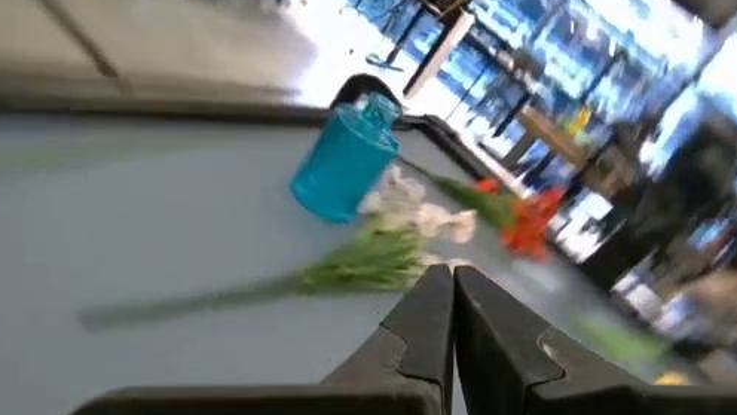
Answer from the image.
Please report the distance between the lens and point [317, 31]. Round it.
4.3 m
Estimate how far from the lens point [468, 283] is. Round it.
0.1 m
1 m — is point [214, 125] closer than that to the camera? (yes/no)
yes
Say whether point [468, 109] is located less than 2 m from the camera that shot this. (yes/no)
no
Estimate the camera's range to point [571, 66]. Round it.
3.9 m
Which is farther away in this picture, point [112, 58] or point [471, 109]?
point [471, 109]
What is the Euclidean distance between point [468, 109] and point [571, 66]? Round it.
0.9 m
